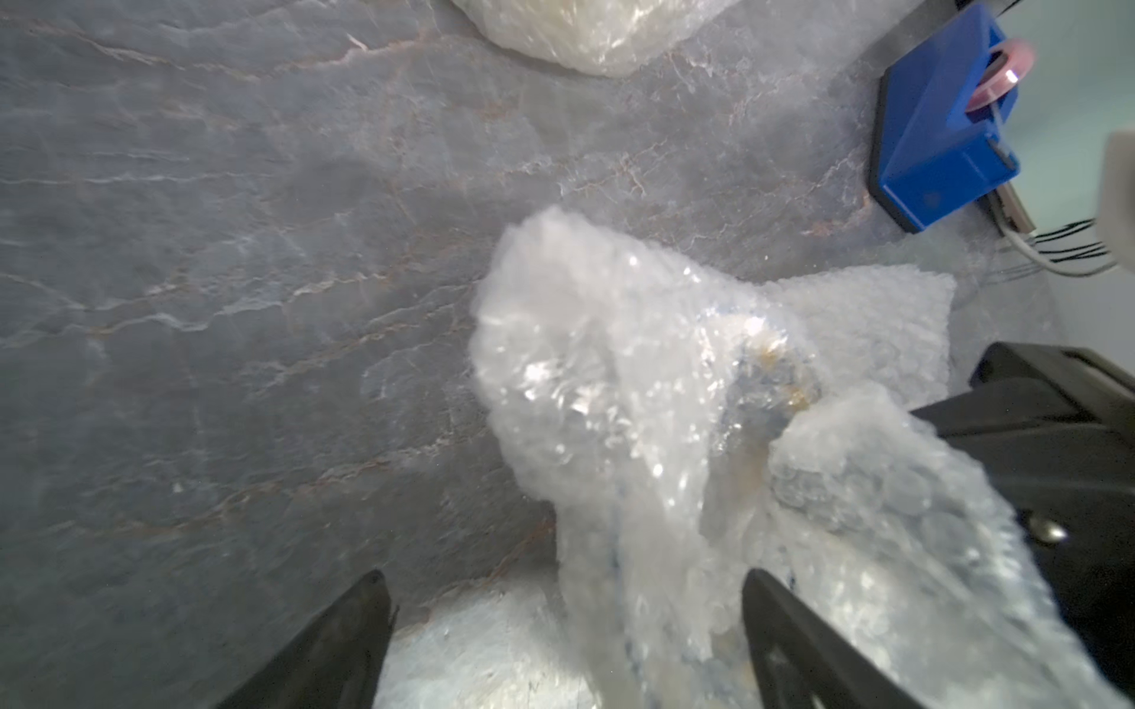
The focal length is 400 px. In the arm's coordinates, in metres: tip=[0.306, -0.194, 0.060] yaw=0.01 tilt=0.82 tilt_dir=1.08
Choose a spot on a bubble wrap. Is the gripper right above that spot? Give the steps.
Bubble wrap: pixel (600, 38)
Spot straight below the gripper: (496, 540)
Offset right in the picture ≈ 0.017 m
Offset up in the picture ≈ 0.162 m
Picture right, in the arm's axes = (cos(yaw), sin(yaw)) = (cos(0.01), sin(0.01)) = (1.000, 0.010)
Picture up, in the arm's axes = (-sin(yaw), cos(yaw)) = (-0.010, 1.000)
Move = offset right × picture right + offset up × picture up = 0.017 × (1.000, 0.010) + 0.162 × (-0.010, 1.000) = (0.015, 0.162) m
Goal = tip + move = (0.306, -0.194) + (0.015, 0.162) = (0.321, -0.032) m
Distance to move = √(0.015² + 0.162²) = 0.163 m
Lined up (within 0.02 m)? 0.163 ≥ 0.02, so no
